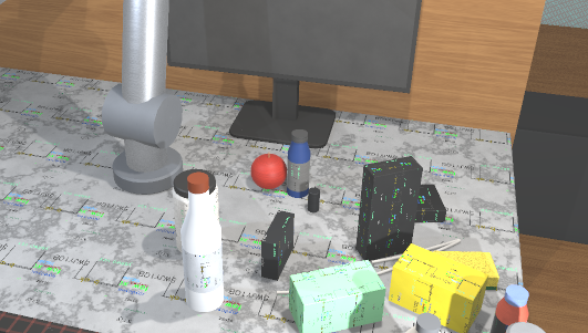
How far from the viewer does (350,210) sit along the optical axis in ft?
4.20

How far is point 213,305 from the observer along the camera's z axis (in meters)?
1.05

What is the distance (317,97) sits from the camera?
1597mm

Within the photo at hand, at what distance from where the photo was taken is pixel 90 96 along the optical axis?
1.63 metres

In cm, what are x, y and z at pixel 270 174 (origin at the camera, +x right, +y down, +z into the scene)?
(-4.4, 1.5, 128.8)

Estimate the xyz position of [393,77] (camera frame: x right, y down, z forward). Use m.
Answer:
(0.207, -0.185, 1.417)

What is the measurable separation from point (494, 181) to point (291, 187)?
0.41 meters

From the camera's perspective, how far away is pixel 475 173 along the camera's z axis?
4.584 ft

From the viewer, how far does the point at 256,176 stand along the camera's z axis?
1.30 m

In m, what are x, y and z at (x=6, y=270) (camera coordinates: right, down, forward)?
(-0.479, 0.173, 1.115)

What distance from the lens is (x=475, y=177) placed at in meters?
1.38

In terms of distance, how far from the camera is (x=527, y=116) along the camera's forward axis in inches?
94.32

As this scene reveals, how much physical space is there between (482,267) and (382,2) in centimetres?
54.7

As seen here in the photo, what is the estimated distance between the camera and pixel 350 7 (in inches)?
53.27
